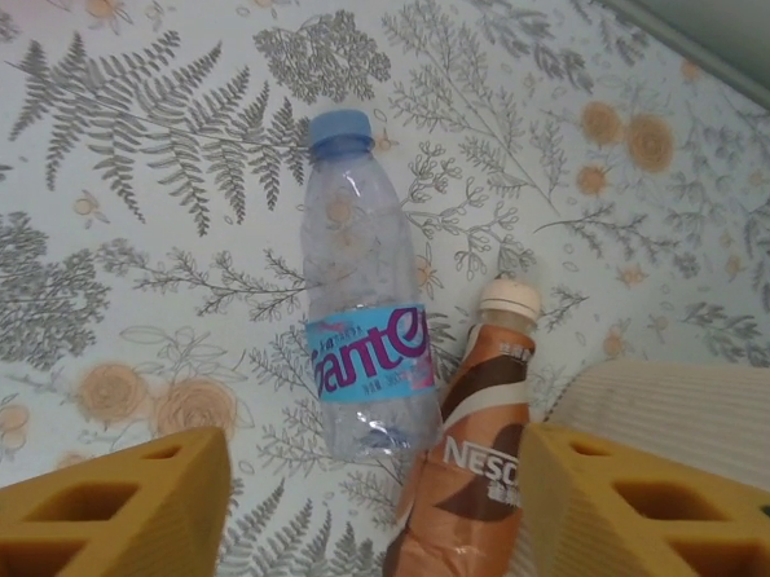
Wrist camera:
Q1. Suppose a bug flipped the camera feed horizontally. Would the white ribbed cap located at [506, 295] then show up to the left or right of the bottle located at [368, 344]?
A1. Left

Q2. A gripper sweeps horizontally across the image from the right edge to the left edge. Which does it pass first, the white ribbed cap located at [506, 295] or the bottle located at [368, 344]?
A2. The white ribbed cap

